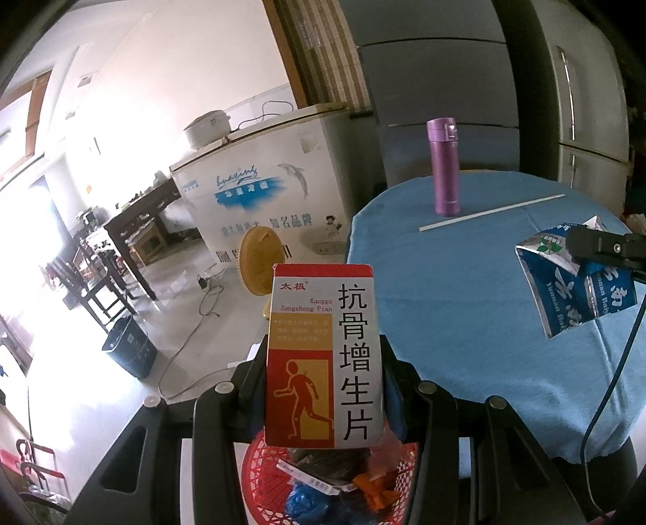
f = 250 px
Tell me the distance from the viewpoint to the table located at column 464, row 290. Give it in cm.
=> I'd say 33.8 cm.
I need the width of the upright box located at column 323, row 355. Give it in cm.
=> Somewhere near 4.6 cm.
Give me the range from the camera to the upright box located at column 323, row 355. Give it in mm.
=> Looks like 95 mm.
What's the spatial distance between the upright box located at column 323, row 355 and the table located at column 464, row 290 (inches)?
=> Just about 12.9 in.
